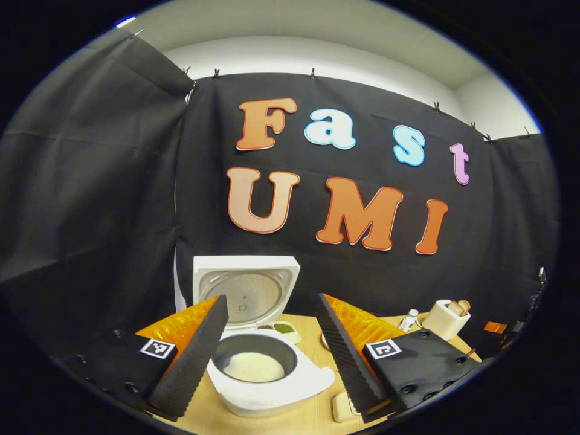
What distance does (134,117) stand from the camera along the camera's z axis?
1.461 feet

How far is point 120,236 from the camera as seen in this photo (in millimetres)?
494

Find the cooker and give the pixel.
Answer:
(271, 378)

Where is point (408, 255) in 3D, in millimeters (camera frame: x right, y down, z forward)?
(545, 193, 751)

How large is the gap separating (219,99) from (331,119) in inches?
22.13

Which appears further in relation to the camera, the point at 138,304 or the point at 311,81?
the point at 311,81

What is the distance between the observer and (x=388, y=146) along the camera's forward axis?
0.727m

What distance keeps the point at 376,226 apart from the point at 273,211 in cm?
43.7

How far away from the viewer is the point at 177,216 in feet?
2.723

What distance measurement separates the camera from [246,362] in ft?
1.273

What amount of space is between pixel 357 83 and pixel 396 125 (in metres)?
0.314

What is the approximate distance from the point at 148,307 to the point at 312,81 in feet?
4.913

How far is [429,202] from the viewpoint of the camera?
0.727 m

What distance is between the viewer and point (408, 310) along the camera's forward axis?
757mm

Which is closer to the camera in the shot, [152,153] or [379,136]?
[152,153]

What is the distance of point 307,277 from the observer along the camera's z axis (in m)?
0.806

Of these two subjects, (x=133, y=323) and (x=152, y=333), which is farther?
(x=133, y=323)

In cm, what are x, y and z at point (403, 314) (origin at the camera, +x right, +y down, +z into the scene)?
(60.7, 56.5, 76.2)
